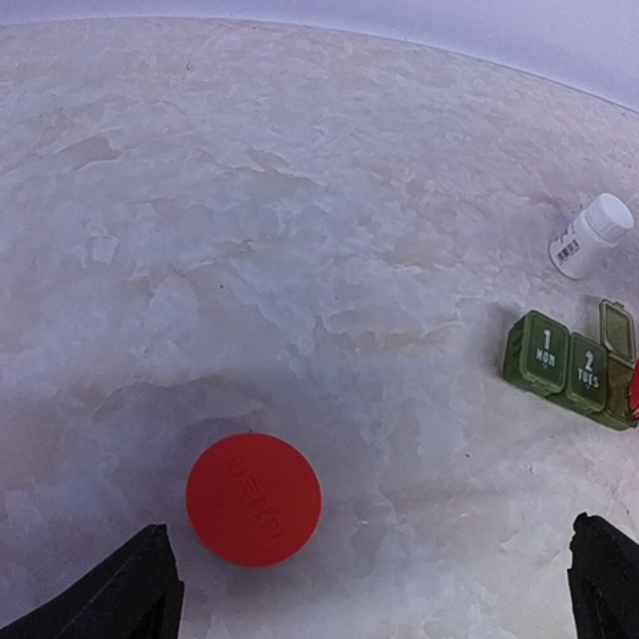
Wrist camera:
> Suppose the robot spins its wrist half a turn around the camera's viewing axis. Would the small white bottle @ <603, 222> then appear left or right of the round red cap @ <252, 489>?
left
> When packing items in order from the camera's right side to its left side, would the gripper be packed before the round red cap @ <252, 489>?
yes
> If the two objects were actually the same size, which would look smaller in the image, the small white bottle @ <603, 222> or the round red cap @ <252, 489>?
the small white bottle
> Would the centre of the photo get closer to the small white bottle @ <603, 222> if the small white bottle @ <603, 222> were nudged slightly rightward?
no
